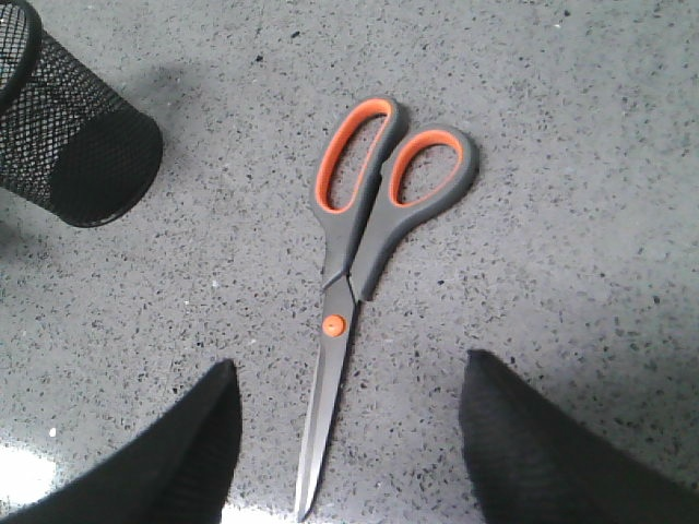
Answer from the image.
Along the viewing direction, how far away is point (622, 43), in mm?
Approx. 257 mm
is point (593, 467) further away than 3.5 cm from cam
Yes
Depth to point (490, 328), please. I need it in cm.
Approx. 22.7 cm
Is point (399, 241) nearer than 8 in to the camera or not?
No
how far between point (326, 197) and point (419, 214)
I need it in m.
Approx. 0.053 m
